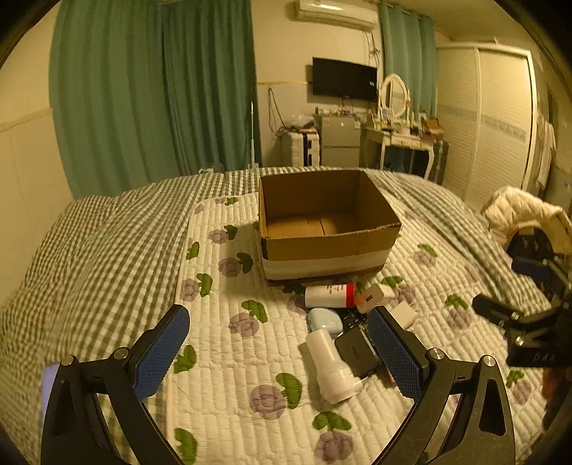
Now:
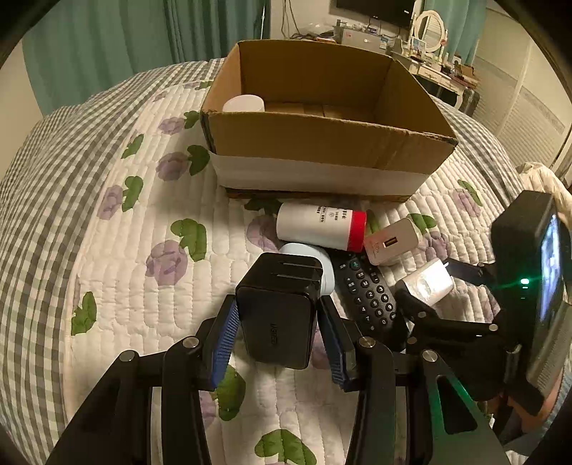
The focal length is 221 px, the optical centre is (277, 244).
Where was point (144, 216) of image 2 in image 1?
[219, 299]
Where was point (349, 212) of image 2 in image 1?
[344, 285]
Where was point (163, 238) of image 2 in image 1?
[237, 311]
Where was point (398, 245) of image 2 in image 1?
[373, 299]
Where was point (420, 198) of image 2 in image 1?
[391, 265]
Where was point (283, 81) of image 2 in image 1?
[291, 201]
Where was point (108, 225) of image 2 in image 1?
[192, 305]
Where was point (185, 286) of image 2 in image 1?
[260, 336]
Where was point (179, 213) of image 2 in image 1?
[244, 297]
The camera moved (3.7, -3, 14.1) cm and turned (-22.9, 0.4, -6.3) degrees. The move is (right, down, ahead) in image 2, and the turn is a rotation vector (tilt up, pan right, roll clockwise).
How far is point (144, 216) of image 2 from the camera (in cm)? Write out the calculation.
Match in image 1: (219, 299)
Lens distortion: too large to triangulate
Depth ≈ 18.5 cm
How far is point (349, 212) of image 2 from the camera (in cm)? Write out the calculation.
Match in image 1: (344, 285)
Lens distortion: small
With the camera's turn undone = (344, 285) rotated by (22.9, -0.4, 6.3) degrees = (342, 203)
Disparity in y = 203 - 212 = -9 px, too small to triangulate
Depth ≈ 17.3 cm
